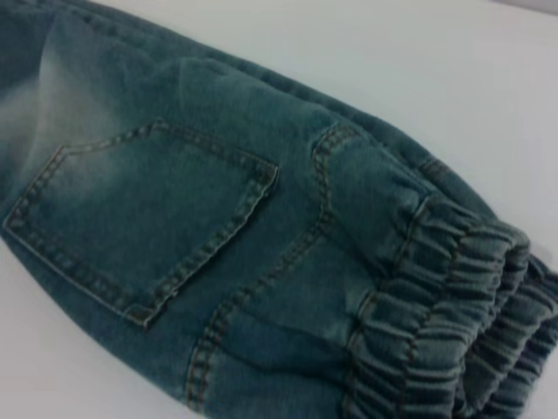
distance between the surface at (463,56) and the surface at (78,347) ... 28.1 cm.
camera depth of the surface at (109,375) ... 27.8 cm.
depth to the surface at (503,61) ... 31.7 cm.
viewer distance to the surface at (38,326) ... 30.2 cm.
the surface at (58,347) depth ... 29.3 cm.
